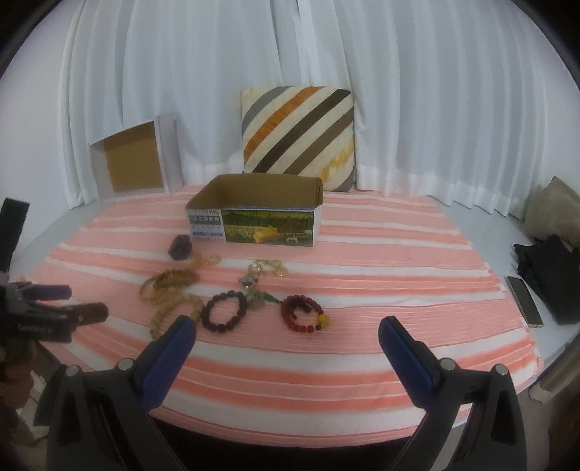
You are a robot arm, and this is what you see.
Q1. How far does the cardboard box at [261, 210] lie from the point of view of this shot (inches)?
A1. 16.2 inches

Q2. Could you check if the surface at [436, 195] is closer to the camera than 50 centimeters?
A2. no

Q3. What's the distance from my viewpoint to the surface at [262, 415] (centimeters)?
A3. 18.4 centimeters

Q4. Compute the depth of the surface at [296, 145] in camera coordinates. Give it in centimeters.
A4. 65.4 centimeters

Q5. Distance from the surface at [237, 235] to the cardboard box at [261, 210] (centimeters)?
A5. 7.9 centimeters

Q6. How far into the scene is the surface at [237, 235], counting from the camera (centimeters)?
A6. 44.9 centimeters

